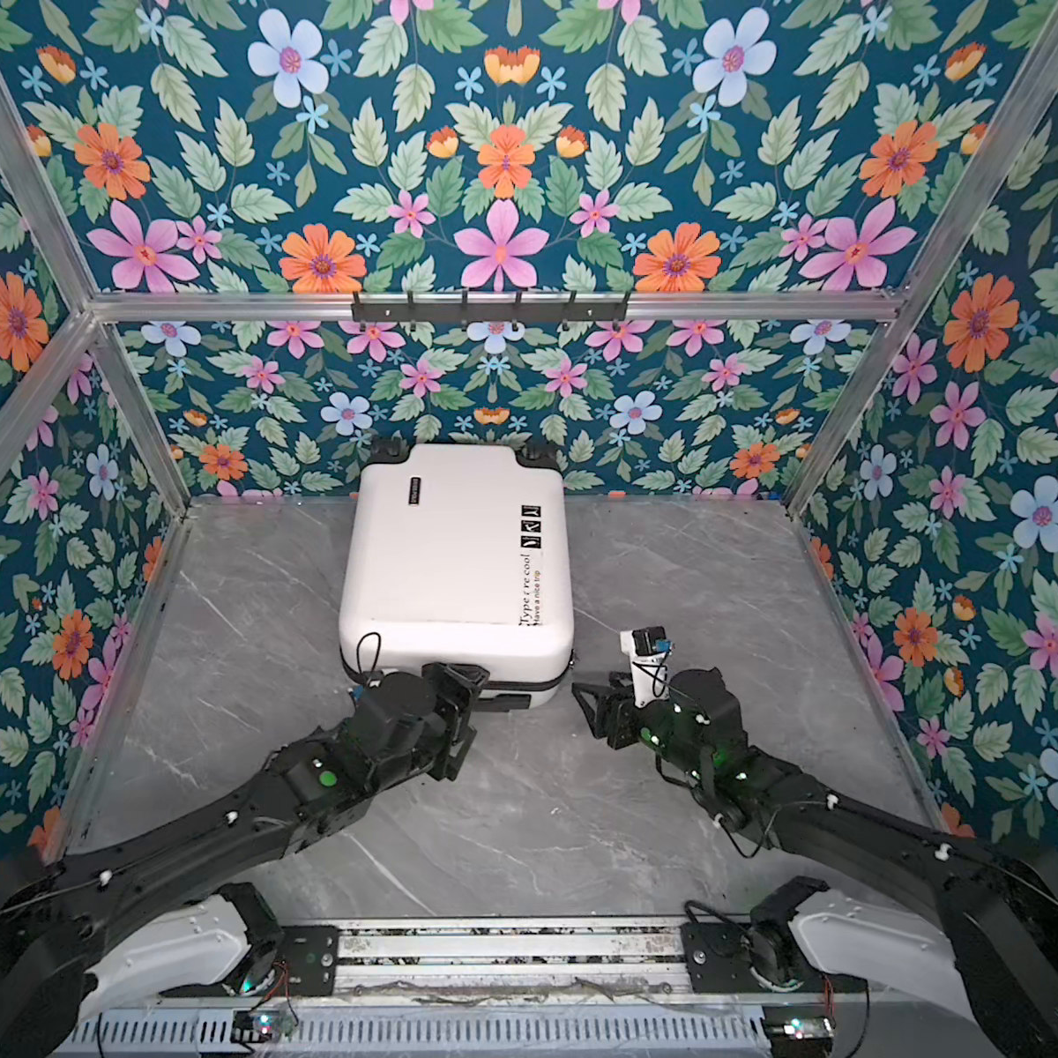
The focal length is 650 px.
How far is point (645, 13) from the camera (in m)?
0.693
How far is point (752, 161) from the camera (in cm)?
81.0
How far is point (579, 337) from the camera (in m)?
1.007
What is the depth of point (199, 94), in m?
0.752
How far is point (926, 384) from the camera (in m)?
0.929
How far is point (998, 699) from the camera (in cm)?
81.9
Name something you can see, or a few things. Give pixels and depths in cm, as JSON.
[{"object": "black hook rack", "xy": [409, 311], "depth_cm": 93.3}]
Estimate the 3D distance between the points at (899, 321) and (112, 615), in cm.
130.1
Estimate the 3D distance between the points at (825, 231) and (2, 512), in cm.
114.1
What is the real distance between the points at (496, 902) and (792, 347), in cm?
92.2
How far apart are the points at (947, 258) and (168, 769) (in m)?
1.277
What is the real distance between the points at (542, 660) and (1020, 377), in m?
0.673
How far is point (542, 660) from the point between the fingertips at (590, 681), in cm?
8.7
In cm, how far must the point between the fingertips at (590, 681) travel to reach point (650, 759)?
15.8
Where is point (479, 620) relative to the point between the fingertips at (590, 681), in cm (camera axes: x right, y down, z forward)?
-15.0, -8.7, -5.6
